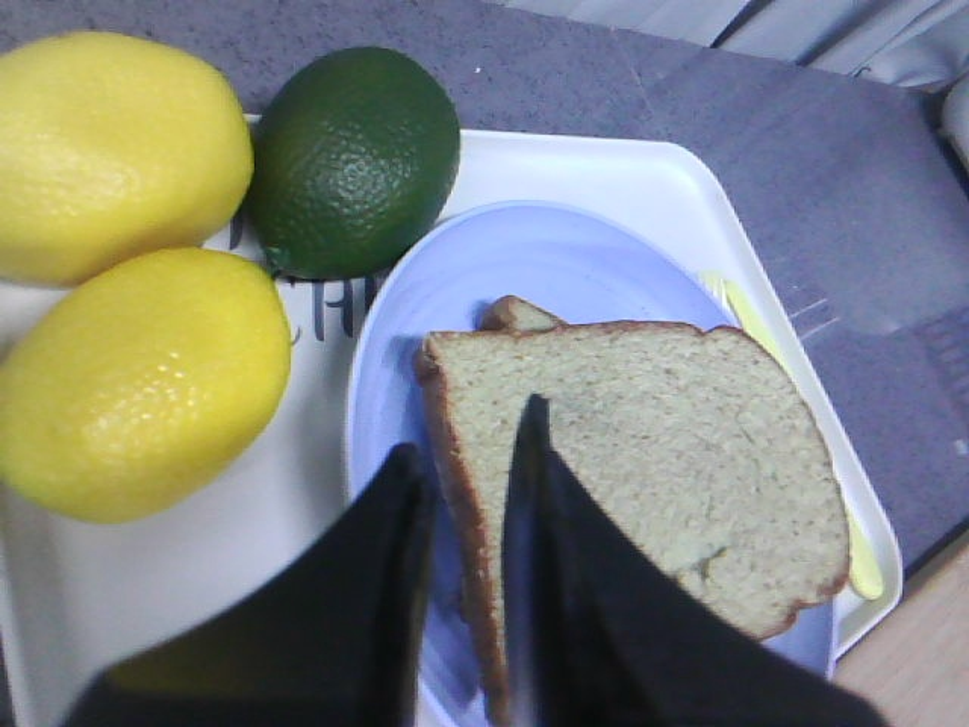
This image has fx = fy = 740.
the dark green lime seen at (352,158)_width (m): 0.067
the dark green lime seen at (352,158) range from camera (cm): 22.6
